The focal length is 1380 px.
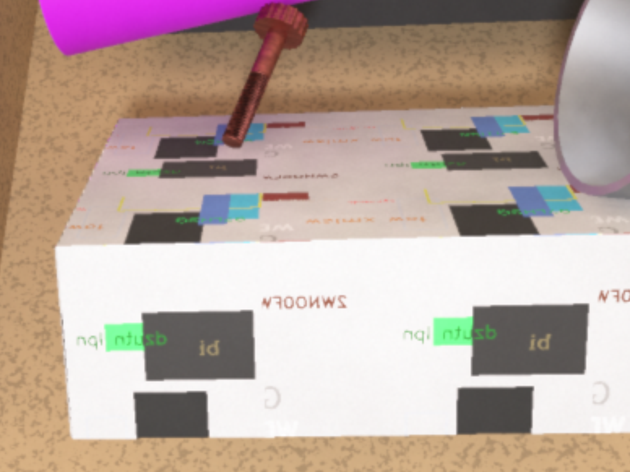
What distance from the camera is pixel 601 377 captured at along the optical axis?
412 millimetres

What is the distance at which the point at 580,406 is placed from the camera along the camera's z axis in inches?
16.31

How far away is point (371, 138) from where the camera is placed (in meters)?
0.507

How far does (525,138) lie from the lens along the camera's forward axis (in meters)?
0.502

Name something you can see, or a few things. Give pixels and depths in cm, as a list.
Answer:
- box (406,286): 40.2 cm
- bolt (276,36): 51.1 cm

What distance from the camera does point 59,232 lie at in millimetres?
579

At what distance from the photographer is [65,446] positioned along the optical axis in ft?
1.679

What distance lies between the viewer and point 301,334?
1.331 ft
